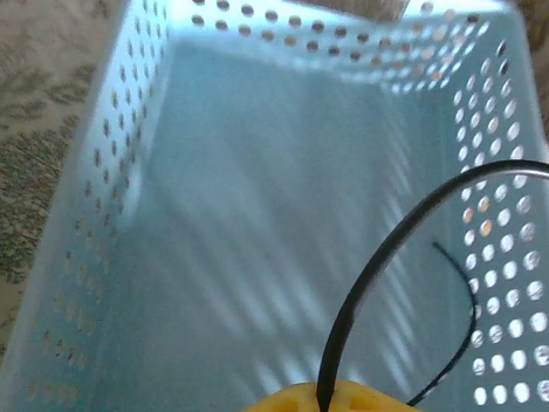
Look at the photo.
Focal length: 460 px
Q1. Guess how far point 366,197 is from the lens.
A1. Roughly 285 millimetres.

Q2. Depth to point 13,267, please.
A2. It's about 235 millimetres away.

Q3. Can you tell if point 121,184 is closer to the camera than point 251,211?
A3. Yes

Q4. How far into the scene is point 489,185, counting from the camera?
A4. Roughly 251 millimetres.

